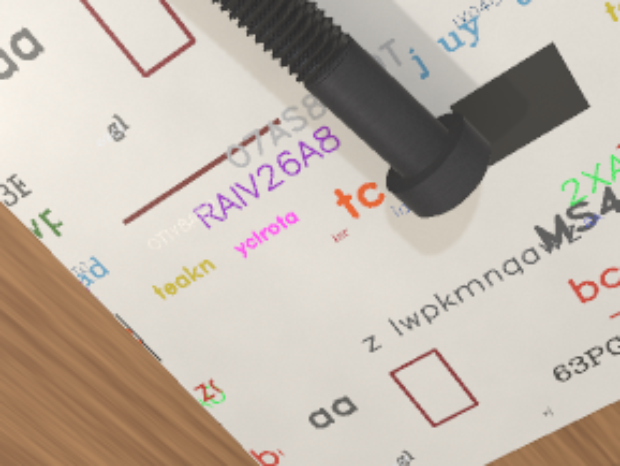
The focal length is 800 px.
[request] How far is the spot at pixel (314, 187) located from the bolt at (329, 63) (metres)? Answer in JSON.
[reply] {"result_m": 0.044}
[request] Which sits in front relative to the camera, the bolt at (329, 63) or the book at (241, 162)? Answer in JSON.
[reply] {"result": "bolt"}
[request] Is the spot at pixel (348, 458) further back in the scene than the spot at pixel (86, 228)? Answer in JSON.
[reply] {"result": true}
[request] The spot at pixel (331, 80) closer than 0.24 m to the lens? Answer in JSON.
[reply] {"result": true}
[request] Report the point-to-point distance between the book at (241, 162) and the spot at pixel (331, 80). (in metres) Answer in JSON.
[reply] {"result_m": 0.042}
